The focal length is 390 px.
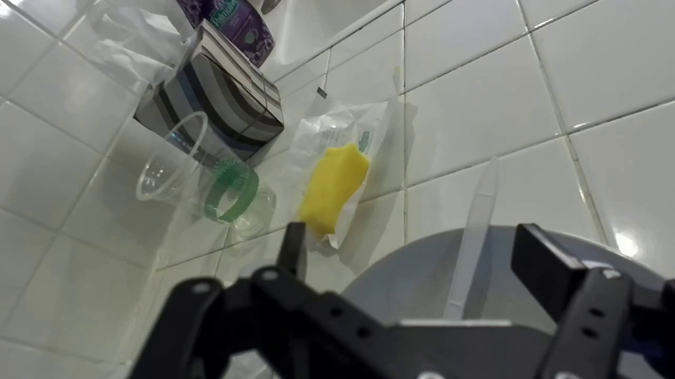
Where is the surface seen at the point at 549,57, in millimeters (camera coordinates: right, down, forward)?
(154, -98, 283)

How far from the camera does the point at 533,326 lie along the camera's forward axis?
0.190 metres

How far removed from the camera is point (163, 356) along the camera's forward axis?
0.273 ft

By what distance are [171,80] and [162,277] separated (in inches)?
9.63

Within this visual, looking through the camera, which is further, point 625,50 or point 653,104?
point 625,50

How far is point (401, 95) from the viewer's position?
0.371 m

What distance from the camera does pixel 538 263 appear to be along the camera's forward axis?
0.141 metres

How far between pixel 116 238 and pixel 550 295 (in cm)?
50.5

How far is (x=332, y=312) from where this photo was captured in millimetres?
91

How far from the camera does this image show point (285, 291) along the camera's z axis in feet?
0.352

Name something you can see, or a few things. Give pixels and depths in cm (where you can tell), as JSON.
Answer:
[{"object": "butter", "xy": [335, 185], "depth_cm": 29.2}, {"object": "clear plastic knife", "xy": [472, 247]}, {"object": "plate", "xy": [406, 279], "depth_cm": 24.4}, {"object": "striped tissue box", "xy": [227, 100], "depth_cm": 43.9}, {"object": "clear cup", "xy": [174, 163]}]

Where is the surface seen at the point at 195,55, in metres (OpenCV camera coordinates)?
(-0.149, -0.141, 0.404)

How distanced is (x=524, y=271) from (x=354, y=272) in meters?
0.158

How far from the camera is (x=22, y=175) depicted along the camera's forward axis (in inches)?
17.04

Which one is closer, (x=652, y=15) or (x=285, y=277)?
(x=285, y=277)

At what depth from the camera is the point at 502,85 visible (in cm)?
29.8

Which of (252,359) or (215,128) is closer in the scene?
(252,359)

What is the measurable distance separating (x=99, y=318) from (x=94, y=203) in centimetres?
13.8
